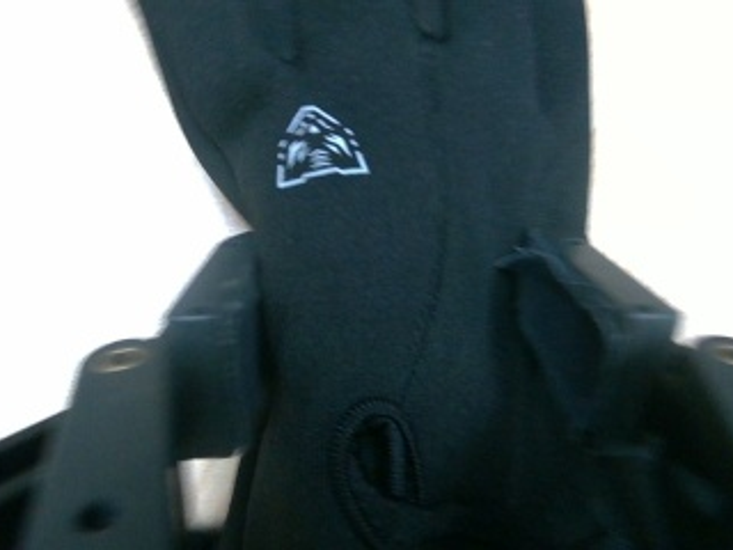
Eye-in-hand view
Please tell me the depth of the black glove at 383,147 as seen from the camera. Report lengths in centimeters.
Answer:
9.7 centimetres
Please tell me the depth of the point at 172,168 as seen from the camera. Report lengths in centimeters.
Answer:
9.9 centimetres
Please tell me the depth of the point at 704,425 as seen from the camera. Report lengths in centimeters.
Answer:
6.4 centimetres
